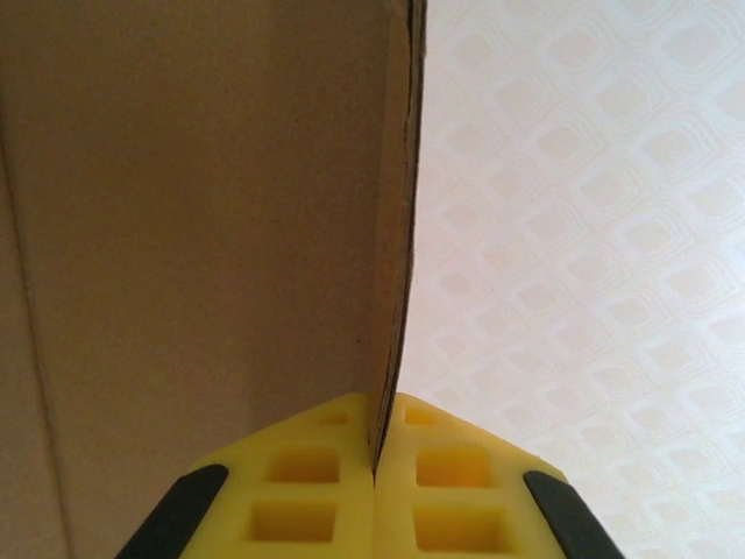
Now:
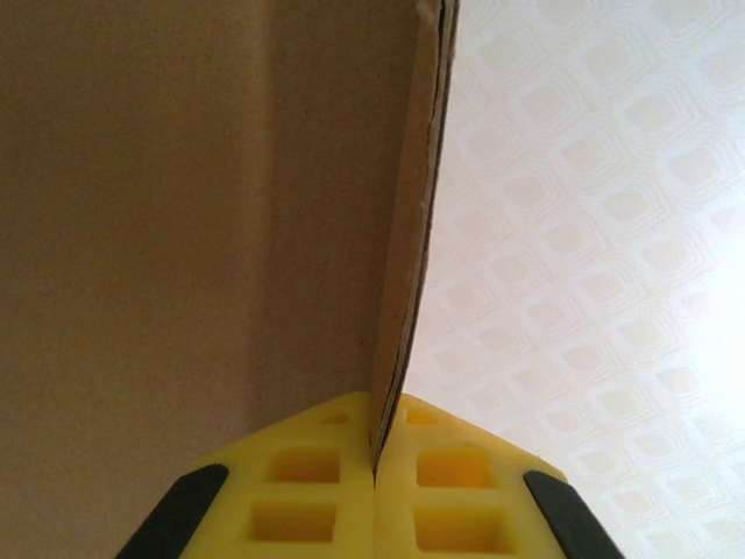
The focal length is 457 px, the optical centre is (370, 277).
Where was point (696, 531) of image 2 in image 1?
out of view
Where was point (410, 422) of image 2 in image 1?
on the gripper
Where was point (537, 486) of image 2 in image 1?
on the gripper
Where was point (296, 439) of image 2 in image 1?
on the gripper
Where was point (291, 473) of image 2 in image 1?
on the gripper
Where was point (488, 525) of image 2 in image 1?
on the gripper
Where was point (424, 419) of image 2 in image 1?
on the gripper
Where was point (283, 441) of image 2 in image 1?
on the gripper
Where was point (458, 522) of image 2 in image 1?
on the gripper
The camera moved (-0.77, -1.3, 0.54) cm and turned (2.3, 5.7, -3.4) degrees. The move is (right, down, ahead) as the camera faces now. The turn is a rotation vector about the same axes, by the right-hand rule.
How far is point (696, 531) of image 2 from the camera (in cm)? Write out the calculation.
Match in image 1: out of view, so can't triangulate
Estimated depth ≈ 39.0 cm
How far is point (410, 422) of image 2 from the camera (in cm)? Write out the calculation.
Match in image 1: it moves with the camera, so can't triangulate
Estimated depth ≈ 8.0 cm
